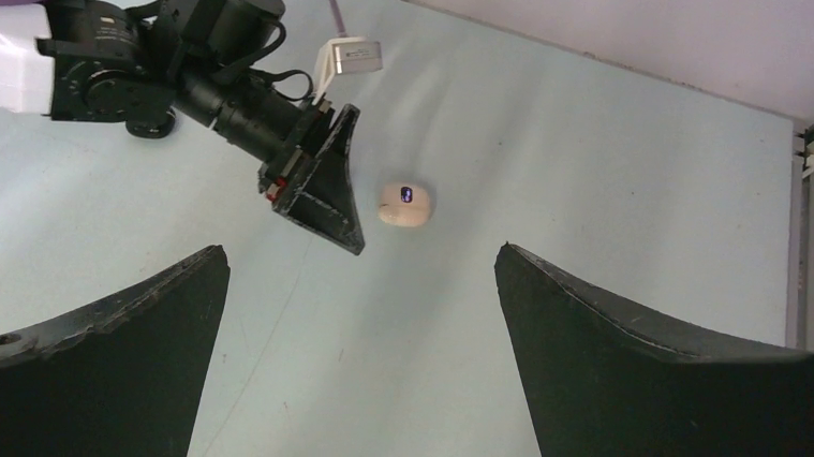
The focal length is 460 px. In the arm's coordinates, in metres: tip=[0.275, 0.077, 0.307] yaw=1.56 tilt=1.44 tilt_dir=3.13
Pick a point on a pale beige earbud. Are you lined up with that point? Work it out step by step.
Pale beige earbud: pixel (404, 205)
Spot straight below the gripper: (363, 399)
Error right in the image: about 0.043 m
Error up in the image: about 0.183 m
Image right, in the arm's axes = (cos(yaw), sin(yaw)) = (cos(1.56), sin(1.56)) = (0.011, 1.000)
Image up, in the arm's axes = (-sin(yaw), cos(yaw)) = (-1.000, 0.011)
Move = error right * image right + error up * image up = 0.043 * (0.011, 1.000) + 0.183 * (-1.000, 0.011) = (-0.183, 0.045) m
Goal = tip + move = (0.275, 0.077) + (-0.183, 0.045) = (0.092, 0.122) m
Distance to move = sqrt((-0.183)^2 + 0.045^2) = 0.188 m
Lined up (within 0.02 m)? 0.188 >= 0.02, so no
